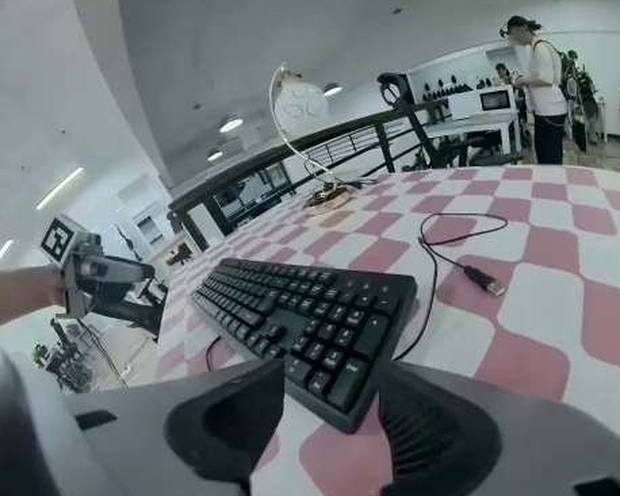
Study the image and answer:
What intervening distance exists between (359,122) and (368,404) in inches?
68.00

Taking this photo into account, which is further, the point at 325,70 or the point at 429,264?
the point at 325,70

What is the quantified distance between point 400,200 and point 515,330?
0.36 meters

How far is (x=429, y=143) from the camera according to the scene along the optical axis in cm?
82.8

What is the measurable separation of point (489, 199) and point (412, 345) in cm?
31.1

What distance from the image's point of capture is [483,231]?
0.22 m

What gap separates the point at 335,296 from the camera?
19.7 cm

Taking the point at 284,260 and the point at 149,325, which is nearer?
the point at 284,260

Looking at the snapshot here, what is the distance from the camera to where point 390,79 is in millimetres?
817

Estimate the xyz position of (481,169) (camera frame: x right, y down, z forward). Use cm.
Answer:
(41.6, -20.3, 39.2)

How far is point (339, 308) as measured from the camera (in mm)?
181

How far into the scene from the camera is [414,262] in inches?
9.35

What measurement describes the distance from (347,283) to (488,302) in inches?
5.57

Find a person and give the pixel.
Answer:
(539, 68)

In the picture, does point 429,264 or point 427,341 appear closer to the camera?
point 427,341

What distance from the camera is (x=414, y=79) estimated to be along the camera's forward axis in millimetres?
5578

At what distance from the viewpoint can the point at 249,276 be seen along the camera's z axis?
0.33m

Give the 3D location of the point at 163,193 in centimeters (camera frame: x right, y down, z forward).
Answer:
(-385.2, -144.2, 479.4)
